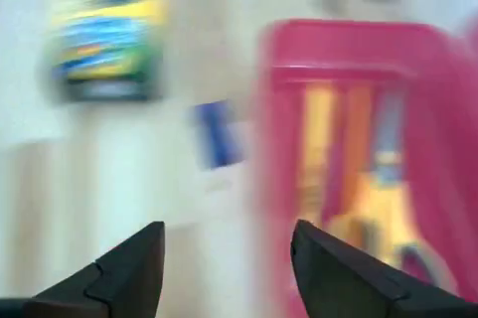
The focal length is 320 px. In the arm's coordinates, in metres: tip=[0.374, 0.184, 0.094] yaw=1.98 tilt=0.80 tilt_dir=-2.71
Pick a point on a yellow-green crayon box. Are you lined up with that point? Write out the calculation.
Yellow-green crayon box: pixel (122, 63)
Where the gripper would land, going straight down: (216, 281)
Offset right in the picture: about -0.070 m
Offset up in the picture: about 0.157 m
Picture right, in the arm's axes = (cos(yaw), sin(yaw)) = (cos(1.98), sin(1.98)) = (-0.398, 0.917)
Picture up, in the arm's axes = (-sin(yaw), cos(yaw)) = (-0.917, -0.398)
Move = offset right * picture right + offset up * picture up = -0.070 * (-0.398, 0.917) + 0.157 * (-0.917, -0.398) = (-0.116, -0.127) m
New position = tip + move = (0.374, 0.184) + (-0.116, -0.127) = (0.258, 0.057) m
Distance to move = sqrt((-0.116)^2 + (-0.127)^2) = 0.172 m
Lined up (within 0.02 m)? 0.172 >= 0.02, so no
